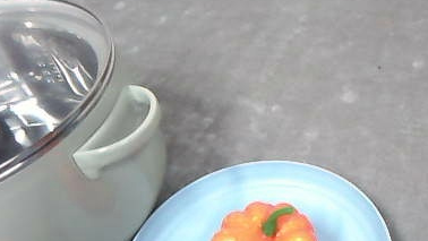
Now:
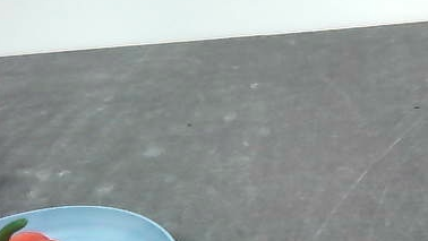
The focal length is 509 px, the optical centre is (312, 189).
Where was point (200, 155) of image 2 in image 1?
[392, 110]
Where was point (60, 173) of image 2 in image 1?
[273, 107]
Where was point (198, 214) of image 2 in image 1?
[392, 179]
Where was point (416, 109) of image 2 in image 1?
out of view
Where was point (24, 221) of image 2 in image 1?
[289, 205]
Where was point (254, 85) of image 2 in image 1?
out of view
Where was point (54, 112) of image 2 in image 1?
[256, 28]
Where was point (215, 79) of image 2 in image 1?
[403, 7]
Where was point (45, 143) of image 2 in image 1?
[254, 67]
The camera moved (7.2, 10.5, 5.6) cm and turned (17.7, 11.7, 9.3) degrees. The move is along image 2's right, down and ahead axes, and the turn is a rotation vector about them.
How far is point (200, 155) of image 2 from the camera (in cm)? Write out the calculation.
Match in image 1: (392, 110)
Lens distortion: small
Without the rotation = (392, 110) rotated by (-17.7, -11.7, -9.3) degrees = (286, 265)
Disparity in y = 265 - 155 = 110 px
Pixels from centre = 265 - 189 = 76 px
Depth = (focal length * move down - pixels from centre * move ahead) / disparity = (509 * 10.5 - 76 * 5.6) / 110 = (5344.5 - 425.6) / 110 = 4918.9 / 110 = 44.7 cm
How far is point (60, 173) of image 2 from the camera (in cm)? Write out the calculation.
Match in image 1: (273, 107)
Lens distortion: small
Without the rotation = (273, 107) rotated by (-17.7, -11.7, -9.3) degrees = (165, 282)
Disparity in y = 282 - 173 = 109 px
Pixels from centre = 282 - 189 = 93 px
Depth = (focal length * move down - pixels from centre * move ahead) / disparity = (509 * 10.5 - 93 * 5.6) / 109 = (5344.5 - 520.8) / 109 = 4823.7 / 109 = 44.3 cm
